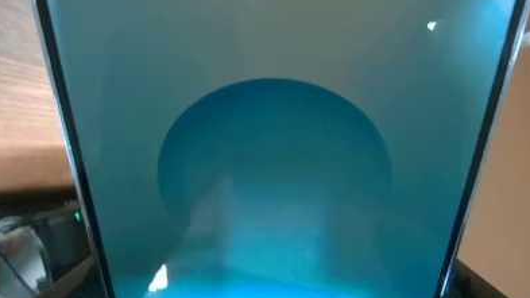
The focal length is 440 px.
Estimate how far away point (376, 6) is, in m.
0.063
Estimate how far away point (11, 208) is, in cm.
45.4
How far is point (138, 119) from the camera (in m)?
0.071
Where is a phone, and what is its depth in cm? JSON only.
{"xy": [283, 22], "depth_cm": 6.4}
